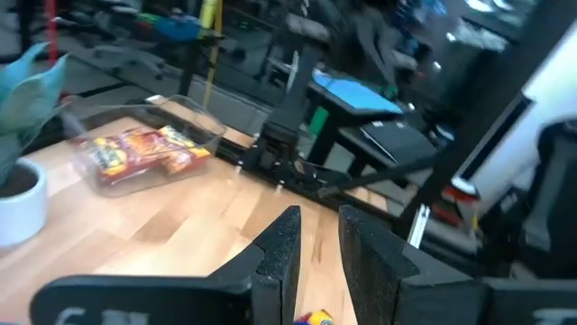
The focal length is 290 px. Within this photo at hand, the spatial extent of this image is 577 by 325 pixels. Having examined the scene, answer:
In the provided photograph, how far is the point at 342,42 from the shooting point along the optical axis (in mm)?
309

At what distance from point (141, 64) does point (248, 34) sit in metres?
1.275

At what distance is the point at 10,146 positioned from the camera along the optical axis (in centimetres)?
31.8

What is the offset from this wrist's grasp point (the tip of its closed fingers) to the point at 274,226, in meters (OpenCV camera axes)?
(-0.015, -0.001, -0.024)

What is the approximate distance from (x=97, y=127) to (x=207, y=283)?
0.717 meters

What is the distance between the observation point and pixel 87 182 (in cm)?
50.1

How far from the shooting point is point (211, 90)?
133.87 inches

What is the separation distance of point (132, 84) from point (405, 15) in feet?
9.145

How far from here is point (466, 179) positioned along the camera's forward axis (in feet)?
9.779

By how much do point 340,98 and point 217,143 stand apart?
54.8 centimetres

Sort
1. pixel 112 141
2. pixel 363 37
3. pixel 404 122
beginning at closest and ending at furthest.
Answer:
pixel 363 37 < pixel 112 141 < pixel 404 122

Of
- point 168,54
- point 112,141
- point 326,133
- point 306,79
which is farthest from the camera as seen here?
point 168,54

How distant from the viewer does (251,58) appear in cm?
360.0

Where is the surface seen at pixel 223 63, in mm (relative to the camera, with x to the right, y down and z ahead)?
(-852, -1280, 3648)

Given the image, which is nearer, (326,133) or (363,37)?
(363,37)

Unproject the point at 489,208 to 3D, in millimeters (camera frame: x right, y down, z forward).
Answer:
(2072, 441, 3027)

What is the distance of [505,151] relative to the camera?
2844 mm

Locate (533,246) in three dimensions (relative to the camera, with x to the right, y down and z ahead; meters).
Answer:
(0.544, 0.182, 0.649)

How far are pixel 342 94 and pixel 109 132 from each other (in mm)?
800

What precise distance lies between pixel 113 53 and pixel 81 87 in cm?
83.7

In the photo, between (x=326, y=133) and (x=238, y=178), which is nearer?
(x=238, y=178)

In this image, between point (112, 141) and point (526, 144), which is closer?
point (112, 141)

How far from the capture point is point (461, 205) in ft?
10.188

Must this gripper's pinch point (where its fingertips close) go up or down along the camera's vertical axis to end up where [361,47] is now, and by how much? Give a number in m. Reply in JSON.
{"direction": "up", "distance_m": 0.140}

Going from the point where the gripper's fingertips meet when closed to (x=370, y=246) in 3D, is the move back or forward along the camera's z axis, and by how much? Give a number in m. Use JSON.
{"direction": "back", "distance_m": 0.037}

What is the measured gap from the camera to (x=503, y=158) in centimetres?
288.1

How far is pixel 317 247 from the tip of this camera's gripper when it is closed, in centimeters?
50.1
